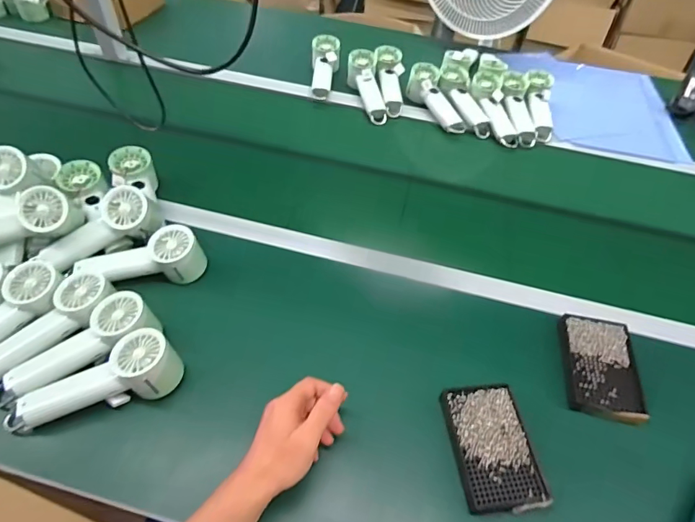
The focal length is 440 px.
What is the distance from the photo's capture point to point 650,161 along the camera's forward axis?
0.981m

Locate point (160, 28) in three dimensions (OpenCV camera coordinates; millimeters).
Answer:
(-633, -787, 1529)

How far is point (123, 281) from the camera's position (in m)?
0.624

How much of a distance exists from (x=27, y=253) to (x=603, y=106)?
4.062 ft

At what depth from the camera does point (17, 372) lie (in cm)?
52.7

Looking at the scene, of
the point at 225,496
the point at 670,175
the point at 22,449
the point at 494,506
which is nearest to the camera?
the point at 225,496

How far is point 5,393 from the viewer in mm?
514

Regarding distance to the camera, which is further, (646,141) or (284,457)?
(646,141)

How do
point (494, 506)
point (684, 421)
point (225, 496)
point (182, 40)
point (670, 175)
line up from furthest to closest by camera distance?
1. point (182, 40)
2. point (670, 175)
3. point (684, 421)
4. point (494, 506)
5. point (225, 496)

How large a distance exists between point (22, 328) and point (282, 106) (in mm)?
685

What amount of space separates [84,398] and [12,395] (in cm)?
8.6

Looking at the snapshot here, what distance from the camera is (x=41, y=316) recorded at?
0.564m

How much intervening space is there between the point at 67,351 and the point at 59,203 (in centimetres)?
21.8

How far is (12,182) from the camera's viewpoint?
2.119 ft

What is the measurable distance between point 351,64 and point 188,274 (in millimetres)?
659

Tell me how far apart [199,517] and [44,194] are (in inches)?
18.57

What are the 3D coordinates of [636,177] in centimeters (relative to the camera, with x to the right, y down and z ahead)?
(65.6, -18.7, 100.6)

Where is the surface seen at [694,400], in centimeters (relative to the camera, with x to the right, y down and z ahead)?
(53.9, 21.7, 67.6)

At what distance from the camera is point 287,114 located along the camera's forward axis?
1031 millimetres

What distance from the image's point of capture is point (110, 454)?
54.7 centimetres

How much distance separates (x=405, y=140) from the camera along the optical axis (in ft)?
3.657

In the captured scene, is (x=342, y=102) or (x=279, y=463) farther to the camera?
(x=342, y=102)

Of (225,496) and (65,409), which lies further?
(65,409)
